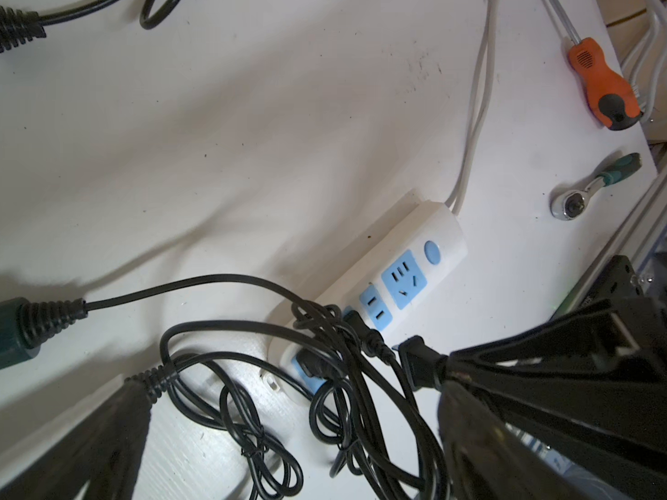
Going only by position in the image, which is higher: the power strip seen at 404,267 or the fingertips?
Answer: the power strip seen at 404,267
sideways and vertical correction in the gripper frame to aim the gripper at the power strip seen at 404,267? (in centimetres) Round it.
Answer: 9 to the right and 5 down
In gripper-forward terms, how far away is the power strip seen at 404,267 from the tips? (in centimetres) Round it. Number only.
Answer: 14
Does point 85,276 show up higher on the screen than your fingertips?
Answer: yes
